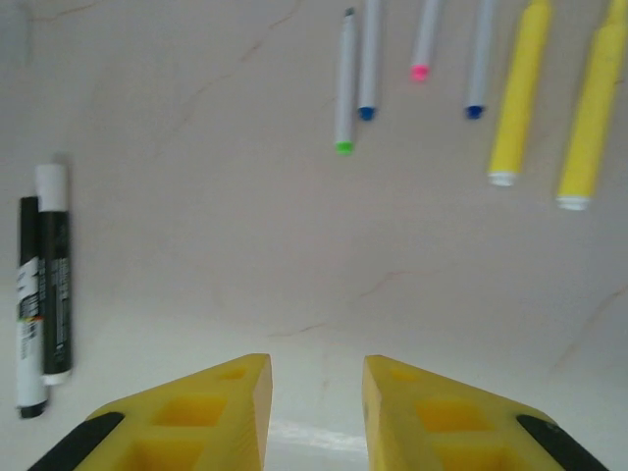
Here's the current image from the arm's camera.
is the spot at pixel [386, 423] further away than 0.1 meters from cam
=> No.
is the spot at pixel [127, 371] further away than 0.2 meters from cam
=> Yes.
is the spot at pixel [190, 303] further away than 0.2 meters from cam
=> Yes.
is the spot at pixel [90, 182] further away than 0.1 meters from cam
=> Yes.
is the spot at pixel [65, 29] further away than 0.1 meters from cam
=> Yes.
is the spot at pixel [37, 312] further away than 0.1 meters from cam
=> Yes.
